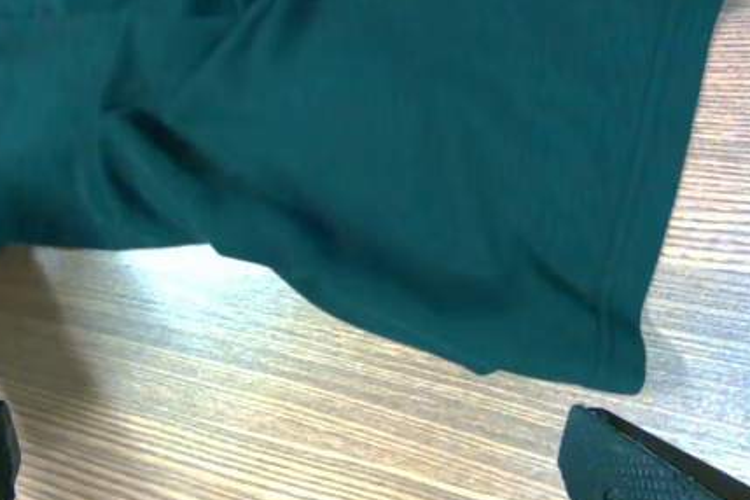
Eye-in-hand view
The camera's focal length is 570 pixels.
The hand-frame displacement from the fingertips to the cloth at (364, 95) is 2.9 centimeters right, 1.4 centimeters up and 20.6 centimeters forward.
